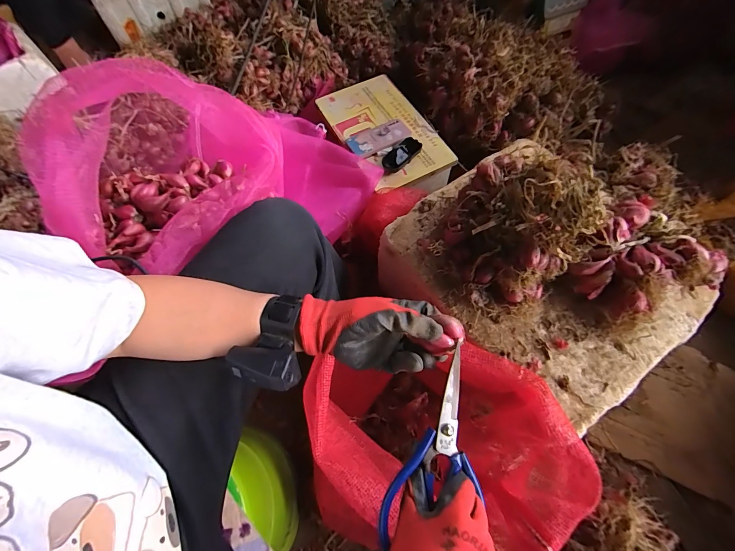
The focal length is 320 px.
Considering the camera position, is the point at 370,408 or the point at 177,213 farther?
the point at 370,408

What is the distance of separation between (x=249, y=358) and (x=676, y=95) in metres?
2.048

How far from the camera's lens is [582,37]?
4.883ft

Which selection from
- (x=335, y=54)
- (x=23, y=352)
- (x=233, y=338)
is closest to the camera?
(x=23, y=352)

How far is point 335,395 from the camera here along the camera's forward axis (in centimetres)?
62.9

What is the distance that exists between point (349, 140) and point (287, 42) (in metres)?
0.383

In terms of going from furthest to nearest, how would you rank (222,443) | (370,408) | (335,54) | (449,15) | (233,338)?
(449,15) → (335,54) → (370,408) → (222,443) → (233,338)

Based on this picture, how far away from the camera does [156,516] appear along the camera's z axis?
26.5cm

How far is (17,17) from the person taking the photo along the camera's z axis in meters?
1.087

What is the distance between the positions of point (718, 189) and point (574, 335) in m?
1.030

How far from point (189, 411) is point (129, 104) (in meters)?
0.936

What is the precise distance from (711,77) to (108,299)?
2.180m

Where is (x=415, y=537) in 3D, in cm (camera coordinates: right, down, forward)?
(3.9, 21.7, 26.7)

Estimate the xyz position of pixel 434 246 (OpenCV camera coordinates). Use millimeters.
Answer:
(112, -49, 539)

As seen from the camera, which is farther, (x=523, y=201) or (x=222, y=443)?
(x=523, y=201)

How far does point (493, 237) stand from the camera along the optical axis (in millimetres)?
504

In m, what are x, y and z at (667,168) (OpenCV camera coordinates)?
(0.729, -0.260, 0.787)

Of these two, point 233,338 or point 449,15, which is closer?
point 233,338

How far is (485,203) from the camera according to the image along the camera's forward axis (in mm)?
504

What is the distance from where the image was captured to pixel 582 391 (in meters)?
0.478

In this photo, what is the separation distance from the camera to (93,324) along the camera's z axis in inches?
10.20

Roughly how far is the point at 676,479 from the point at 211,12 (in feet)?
6.466

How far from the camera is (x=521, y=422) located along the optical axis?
0.443 m
